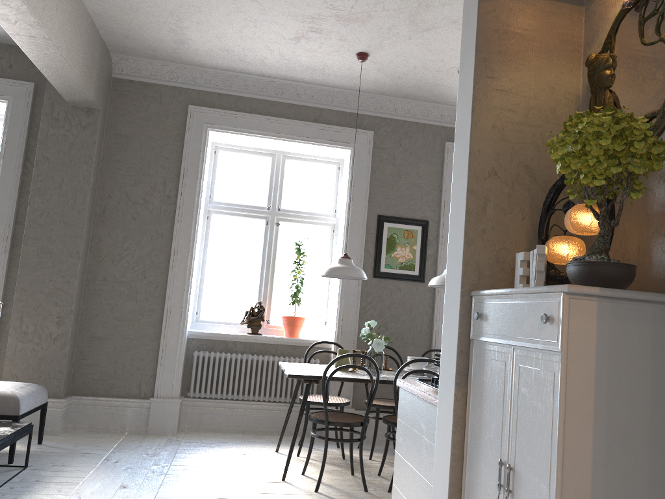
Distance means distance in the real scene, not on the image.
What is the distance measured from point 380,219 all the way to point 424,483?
338cm

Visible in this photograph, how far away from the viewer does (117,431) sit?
16.3 ft

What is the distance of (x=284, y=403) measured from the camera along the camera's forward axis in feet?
17.8

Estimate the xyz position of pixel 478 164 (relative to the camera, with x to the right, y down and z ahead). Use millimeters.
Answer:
(463, -327, 2203)

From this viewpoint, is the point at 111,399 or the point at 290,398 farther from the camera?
the point at 290,398

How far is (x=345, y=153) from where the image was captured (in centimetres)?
574

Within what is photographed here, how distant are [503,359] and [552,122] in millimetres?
1012

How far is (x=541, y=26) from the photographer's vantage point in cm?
231

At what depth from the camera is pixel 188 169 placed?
5.27 m

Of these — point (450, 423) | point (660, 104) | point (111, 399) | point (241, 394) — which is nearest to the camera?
point (660, 104)

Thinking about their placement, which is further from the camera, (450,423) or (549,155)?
(549,155)

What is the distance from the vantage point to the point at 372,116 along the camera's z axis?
224 inches

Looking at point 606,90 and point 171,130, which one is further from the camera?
point 171,130

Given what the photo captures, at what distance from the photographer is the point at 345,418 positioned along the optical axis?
4.07m

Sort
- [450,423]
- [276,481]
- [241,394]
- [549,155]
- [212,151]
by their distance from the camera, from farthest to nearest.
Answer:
[212,151], [241,394], [276,481], [549,155], [450,423]

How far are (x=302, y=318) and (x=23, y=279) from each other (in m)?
2.41

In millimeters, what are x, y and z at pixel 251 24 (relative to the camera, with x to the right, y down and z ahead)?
(-806, -1717, 4389)

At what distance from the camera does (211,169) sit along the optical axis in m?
5.71

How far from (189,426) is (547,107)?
14.3 ft

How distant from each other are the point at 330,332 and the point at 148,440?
1893mm

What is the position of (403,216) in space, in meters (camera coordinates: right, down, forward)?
(0.46, -0.33, 5.66)

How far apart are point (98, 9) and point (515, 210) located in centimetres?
374

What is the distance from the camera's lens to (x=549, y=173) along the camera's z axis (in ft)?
7.40
